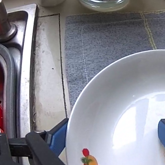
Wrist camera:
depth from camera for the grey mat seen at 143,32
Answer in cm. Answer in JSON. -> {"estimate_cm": 25.5}
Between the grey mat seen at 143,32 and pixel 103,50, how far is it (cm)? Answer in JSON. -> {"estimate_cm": 7.2}
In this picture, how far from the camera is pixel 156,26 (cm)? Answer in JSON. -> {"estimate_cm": 25.9}
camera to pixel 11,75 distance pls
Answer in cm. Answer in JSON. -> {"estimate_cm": 23.4}
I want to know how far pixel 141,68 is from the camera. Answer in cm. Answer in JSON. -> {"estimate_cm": 16.7}
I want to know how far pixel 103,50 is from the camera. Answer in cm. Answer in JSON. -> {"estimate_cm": 24.1}
